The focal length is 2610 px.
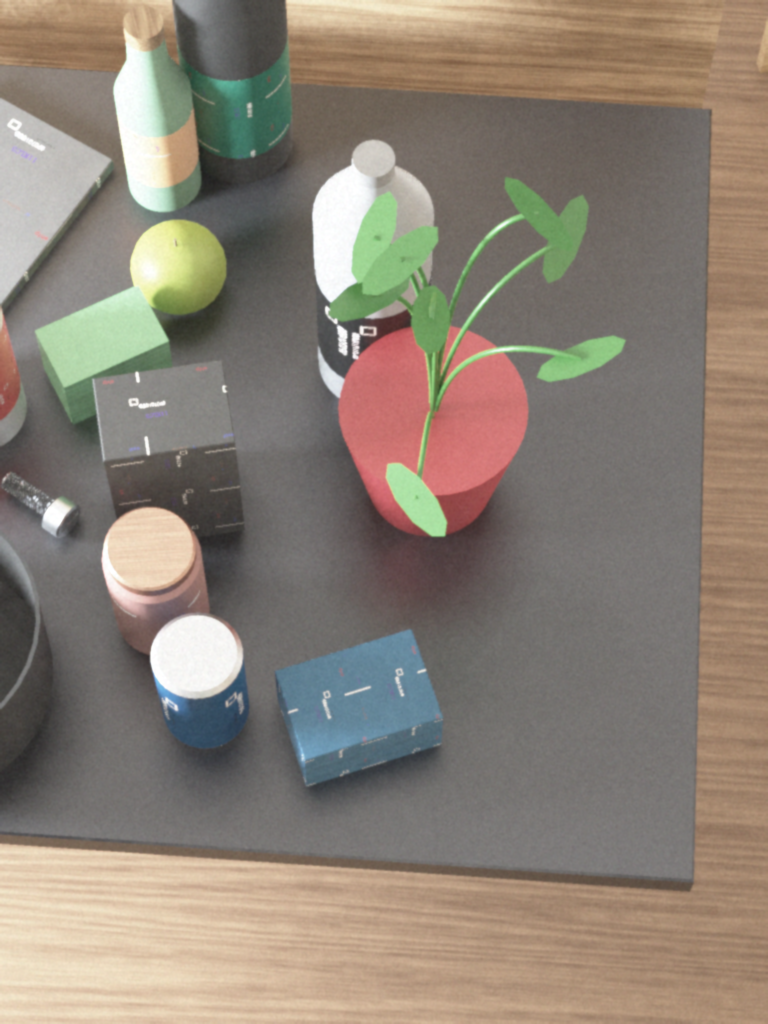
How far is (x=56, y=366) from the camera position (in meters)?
2.035

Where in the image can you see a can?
(201, 680)

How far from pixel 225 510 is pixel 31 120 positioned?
0.409 m

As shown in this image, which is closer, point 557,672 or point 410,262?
point 410,262

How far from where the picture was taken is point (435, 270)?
2.146 m

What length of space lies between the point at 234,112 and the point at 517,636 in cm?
47.3

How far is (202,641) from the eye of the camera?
188.5 cm

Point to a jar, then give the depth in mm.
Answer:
(153, 573), 1891 mm

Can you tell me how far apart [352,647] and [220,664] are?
117 mm

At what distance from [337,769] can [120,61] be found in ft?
2.603

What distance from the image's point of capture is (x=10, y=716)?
6.237 ft

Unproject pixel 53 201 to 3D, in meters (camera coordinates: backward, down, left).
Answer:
(-2.156, -0.256, 0.273)

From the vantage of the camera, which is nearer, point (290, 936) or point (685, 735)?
point (685, 735)

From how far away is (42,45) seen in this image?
94.59 inches

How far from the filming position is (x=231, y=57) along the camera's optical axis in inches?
78.98

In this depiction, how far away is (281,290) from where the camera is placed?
2138 millimetres

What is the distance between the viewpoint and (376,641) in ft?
6.393

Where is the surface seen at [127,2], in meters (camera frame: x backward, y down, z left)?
(-2.329, -0.454, 0.229)

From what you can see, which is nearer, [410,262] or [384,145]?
[410,262]
